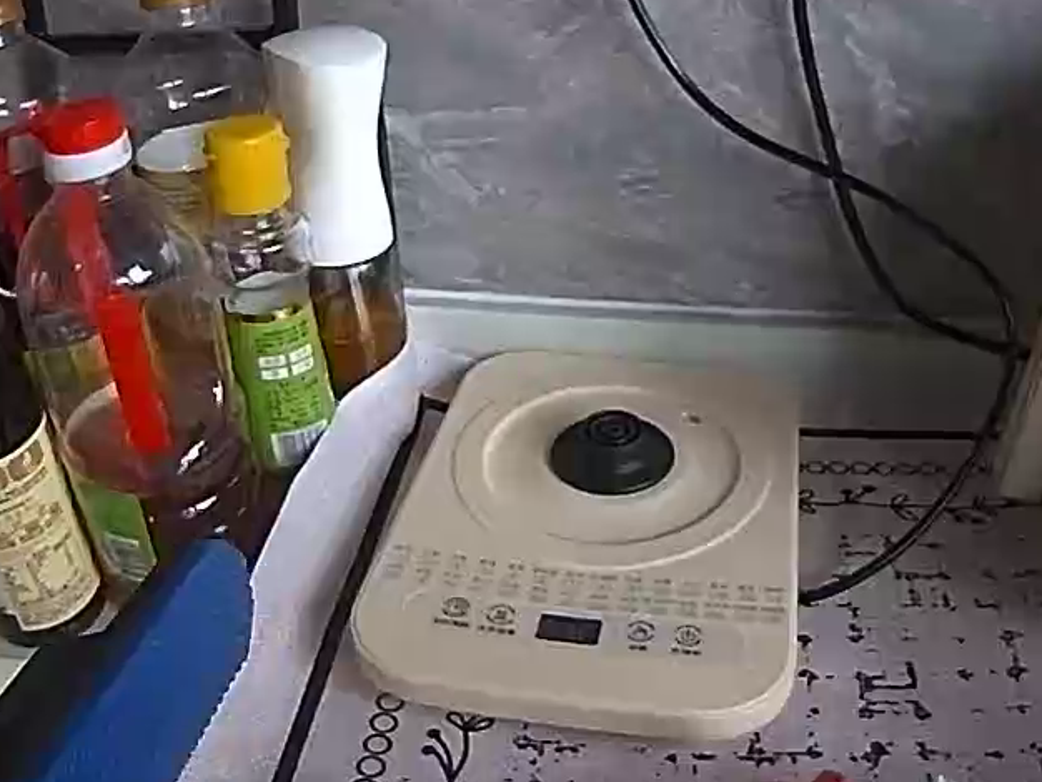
Can I get the width of the cream appliance at pixel 590,544?
A. 171 mm
B. 266 mm
-> A
